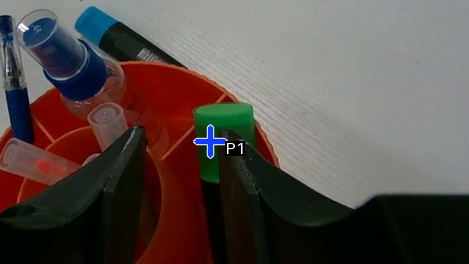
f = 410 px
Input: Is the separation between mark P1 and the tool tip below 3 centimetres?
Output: yes
